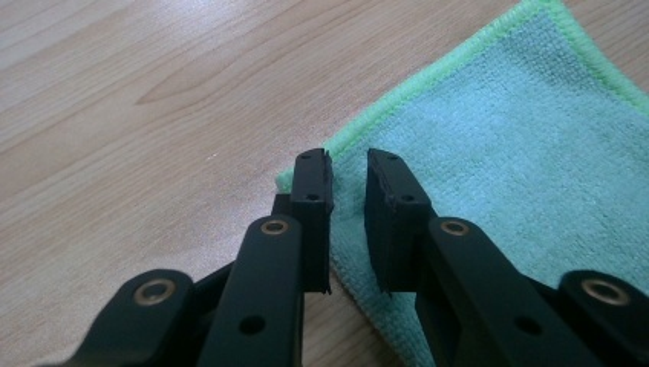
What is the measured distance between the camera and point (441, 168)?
10.4 centimetres

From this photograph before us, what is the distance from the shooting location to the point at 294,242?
69mm

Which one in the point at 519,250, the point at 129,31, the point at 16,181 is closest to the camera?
the point at 519,250

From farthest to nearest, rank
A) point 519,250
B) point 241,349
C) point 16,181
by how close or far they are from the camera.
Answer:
1. point 16,181
2. point 519,250
3. point 241,349

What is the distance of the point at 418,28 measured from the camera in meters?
0.140

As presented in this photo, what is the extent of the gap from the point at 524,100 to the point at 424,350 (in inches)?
3.47

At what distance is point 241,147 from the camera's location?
0.122 m

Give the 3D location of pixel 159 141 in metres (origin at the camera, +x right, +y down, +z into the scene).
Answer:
(-0.061, -0.016, 0.122)

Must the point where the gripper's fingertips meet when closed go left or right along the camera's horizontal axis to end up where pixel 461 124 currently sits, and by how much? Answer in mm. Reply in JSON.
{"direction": "right", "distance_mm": 35}

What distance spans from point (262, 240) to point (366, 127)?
2.19 inches

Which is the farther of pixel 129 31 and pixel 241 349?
pixel 129 31

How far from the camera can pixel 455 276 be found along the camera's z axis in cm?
5.9

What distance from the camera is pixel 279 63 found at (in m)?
0.134

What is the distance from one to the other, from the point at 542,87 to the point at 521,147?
0.027 m

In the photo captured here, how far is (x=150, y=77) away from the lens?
0.432ft

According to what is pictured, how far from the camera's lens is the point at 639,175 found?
10.3 cm

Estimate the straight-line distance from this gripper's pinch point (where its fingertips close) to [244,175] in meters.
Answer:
0.039

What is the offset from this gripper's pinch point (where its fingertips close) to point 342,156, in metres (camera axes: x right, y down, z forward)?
(-0.004, -0.011, -0.006)

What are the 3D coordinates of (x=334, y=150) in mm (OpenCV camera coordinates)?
(3, -11, 106)

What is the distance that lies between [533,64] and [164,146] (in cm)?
13.7

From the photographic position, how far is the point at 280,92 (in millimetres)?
130

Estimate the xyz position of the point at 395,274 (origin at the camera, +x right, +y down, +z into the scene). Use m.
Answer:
(0.017, 0.022, 0.080)

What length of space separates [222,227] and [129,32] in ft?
0.314

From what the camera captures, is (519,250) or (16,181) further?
(16,181)

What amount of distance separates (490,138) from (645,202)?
0.049m

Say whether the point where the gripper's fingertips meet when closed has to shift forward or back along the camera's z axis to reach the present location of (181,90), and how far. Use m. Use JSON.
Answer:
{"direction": "forward", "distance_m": 0.018}
